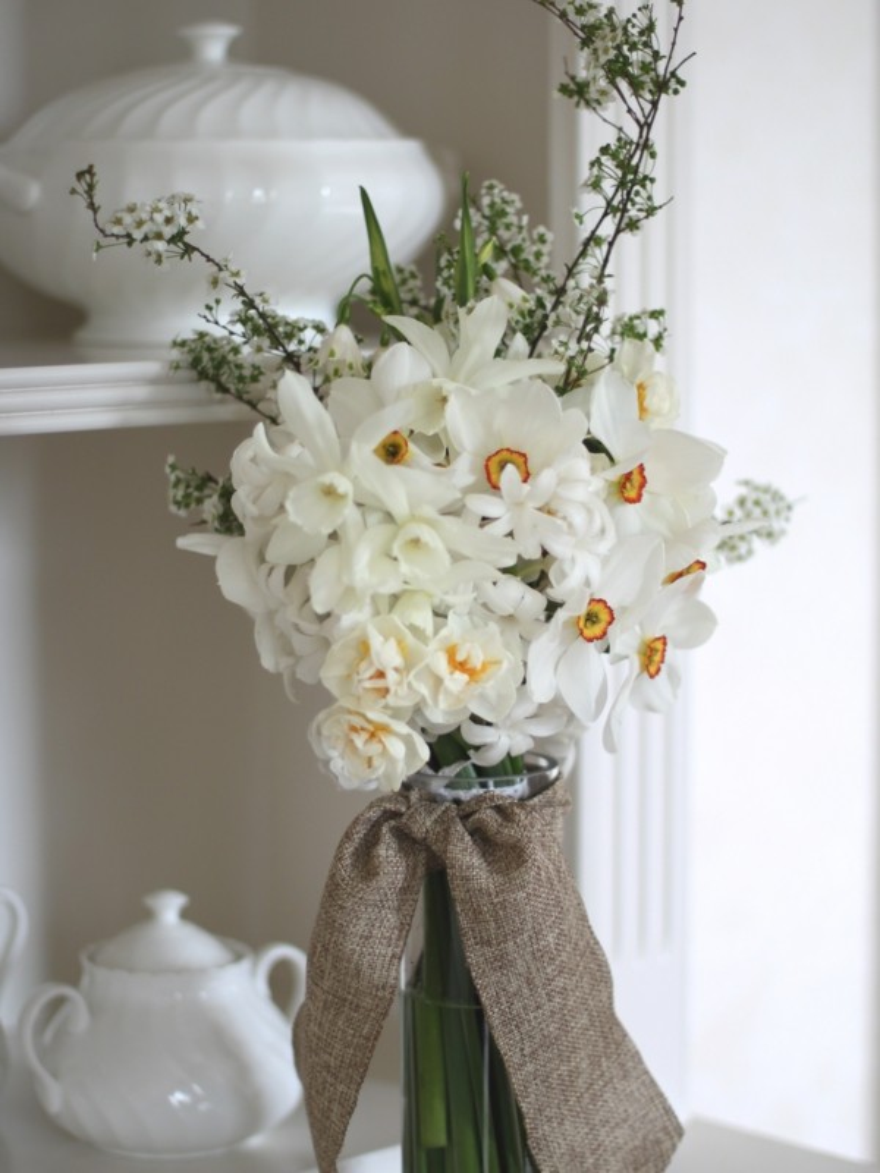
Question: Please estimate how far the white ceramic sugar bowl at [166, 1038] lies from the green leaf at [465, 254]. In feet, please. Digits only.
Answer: 1.4

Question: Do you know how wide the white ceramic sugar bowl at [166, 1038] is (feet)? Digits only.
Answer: 0.4

